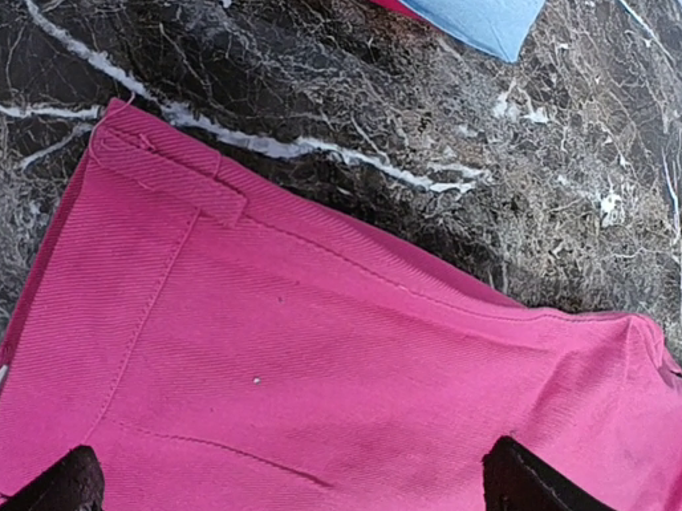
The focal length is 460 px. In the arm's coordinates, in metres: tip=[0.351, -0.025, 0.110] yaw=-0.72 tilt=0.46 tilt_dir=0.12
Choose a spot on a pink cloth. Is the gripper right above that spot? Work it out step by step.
Pink cloth: pixel (279, 377)
Going straight down, the gripper lands at: (224, 355)
Gap right in the picture ≈ 0.021 m
Gap up in the picture ≈ -0.012 m
Picture right, in the arm's axes = (cos(yaw), sin(yaw)) = (cos(-0.72), sin(-0.72)) = (0.752, -0.659)
Picture up, in the arm's axes = (-sin(yaw), cos(yaw)) = (0.659, 0.752)
Move = gap right · picture right + gap up · picture up = 0.021 · (0.752, -0.659) + (-0.012) · (0.659, 0.752) = (0.008, -0.023) m
Goal = tip + move = (0.351, -0.025) + (0.008, -0.023) = (0.359, -0.048) m
Distance to move = √(0.008² + (-0.023)²) = 0.024 m
Lined up (within 0.02 m)? 0.024 ≥ 0.02, so no
